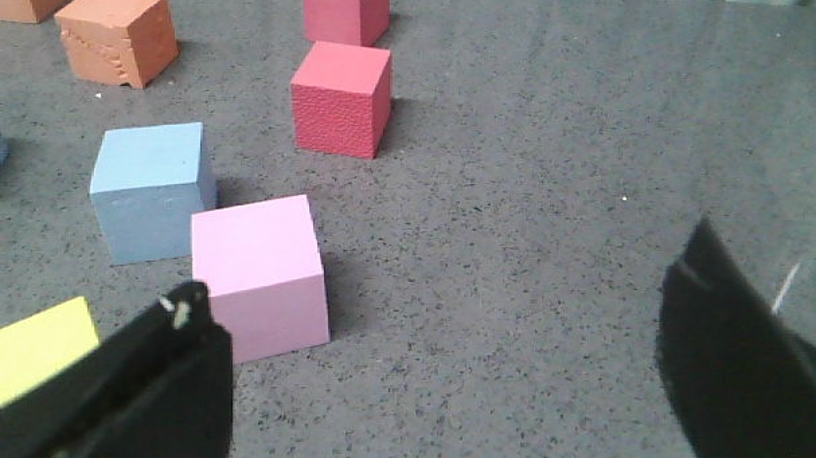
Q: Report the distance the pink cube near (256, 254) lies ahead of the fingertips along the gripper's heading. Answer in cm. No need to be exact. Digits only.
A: 20
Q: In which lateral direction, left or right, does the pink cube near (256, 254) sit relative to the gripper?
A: left
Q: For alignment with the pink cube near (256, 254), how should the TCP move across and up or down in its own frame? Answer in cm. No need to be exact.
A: left 9 and down 10
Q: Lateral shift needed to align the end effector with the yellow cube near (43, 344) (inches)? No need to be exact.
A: left 7
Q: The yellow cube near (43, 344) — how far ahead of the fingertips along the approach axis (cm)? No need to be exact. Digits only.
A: 15
